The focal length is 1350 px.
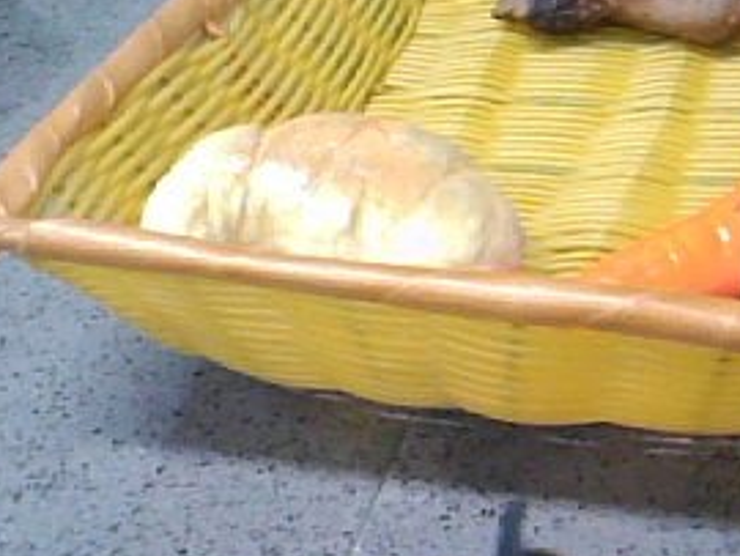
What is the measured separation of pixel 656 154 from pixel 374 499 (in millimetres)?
170

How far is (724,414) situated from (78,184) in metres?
0.173

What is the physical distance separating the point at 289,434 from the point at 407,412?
3.2 centimetres

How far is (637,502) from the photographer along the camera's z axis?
327 mm

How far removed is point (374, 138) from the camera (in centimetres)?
35.5

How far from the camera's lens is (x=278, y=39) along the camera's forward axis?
46.2cm

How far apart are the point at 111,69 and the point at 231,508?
13.3 centimetres

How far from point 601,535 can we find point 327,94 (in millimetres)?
206

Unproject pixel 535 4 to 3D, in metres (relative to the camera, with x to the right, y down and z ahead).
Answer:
(0.061, -0.101, 0.497)

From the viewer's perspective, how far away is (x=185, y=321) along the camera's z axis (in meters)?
0.330

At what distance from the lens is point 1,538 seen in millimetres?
337

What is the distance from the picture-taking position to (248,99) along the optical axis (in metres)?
0.436

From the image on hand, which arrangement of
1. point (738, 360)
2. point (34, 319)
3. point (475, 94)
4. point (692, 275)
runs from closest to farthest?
point (738, 360), point (692, 275), point (34, 319), point (475, 94)

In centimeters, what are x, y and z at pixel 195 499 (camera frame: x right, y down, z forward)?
(-4.3, 5.6, 34.2)

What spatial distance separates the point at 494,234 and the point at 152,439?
0.350 feet

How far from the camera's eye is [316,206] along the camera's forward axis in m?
0.338

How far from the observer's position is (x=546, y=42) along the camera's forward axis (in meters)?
0.509

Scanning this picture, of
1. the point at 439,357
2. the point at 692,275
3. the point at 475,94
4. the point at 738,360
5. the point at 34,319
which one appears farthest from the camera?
the point at 475,94

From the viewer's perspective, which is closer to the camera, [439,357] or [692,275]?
[439,357]

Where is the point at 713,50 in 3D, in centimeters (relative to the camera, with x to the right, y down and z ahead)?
(12.7, -8.4, 49.4)

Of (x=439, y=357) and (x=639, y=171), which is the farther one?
(x=639, y=171)

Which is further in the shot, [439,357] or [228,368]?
[228,368]

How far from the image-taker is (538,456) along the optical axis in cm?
34.4
